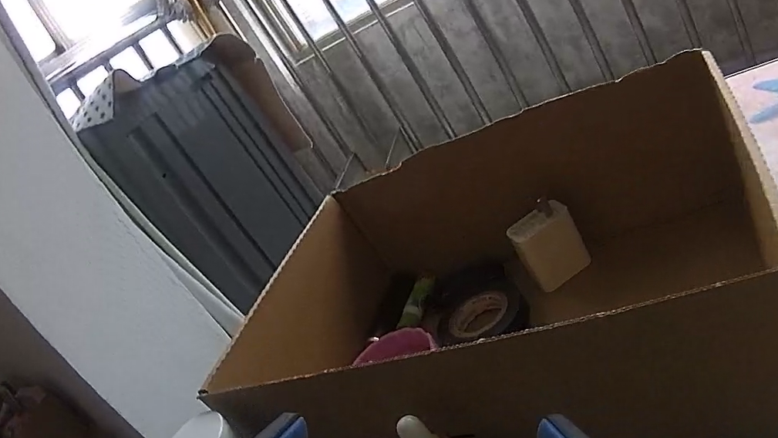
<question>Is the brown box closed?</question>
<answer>No, the box is open at the top.</answer>
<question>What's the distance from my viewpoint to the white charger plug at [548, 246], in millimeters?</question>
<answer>approx. 380 millimeters</answer>
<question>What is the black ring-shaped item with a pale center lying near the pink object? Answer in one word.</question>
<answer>Tape</answer>
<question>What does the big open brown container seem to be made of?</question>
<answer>It seems to be made of cardboard.</answer>
